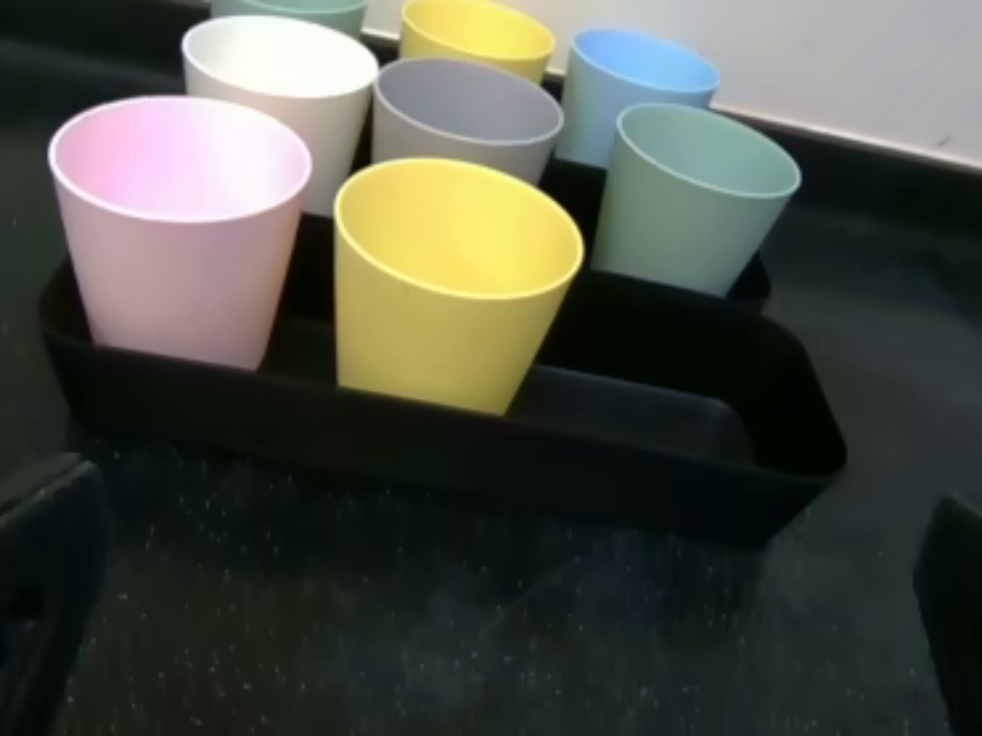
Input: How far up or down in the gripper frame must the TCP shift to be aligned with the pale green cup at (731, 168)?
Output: 0.055 metres down
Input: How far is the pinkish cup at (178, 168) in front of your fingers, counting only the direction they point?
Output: 0.188 metres
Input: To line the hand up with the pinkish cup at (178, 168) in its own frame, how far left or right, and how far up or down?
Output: 0.107 metres to the left; 0.024 metres down
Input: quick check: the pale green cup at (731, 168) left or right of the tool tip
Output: Right
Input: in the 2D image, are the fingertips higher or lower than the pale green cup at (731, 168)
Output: Lower
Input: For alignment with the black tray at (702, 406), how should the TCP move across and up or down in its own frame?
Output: 0.081 metres to the right; 0.133 metres down
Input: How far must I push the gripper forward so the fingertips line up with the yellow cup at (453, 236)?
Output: 0.195 metres
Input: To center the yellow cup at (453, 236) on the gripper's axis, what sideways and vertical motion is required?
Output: 0.018 metres to the left; 0.049 metres down
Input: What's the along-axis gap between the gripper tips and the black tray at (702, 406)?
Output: 0.219 metres
